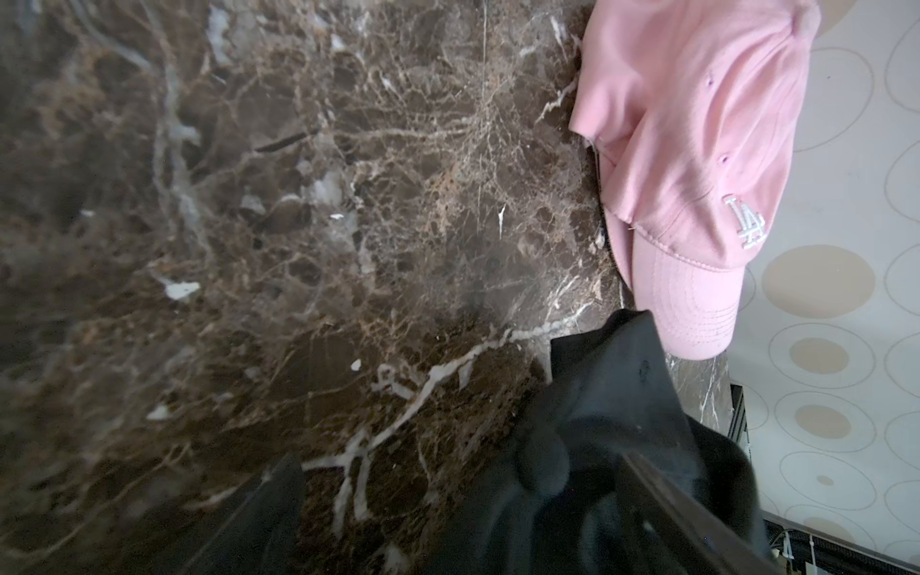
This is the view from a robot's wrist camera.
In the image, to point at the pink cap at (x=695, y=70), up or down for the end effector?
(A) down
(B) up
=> B
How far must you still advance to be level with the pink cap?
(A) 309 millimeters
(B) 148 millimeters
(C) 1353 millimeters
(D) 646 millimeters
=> B
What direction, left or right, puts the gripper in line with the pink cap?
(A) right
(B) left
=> A
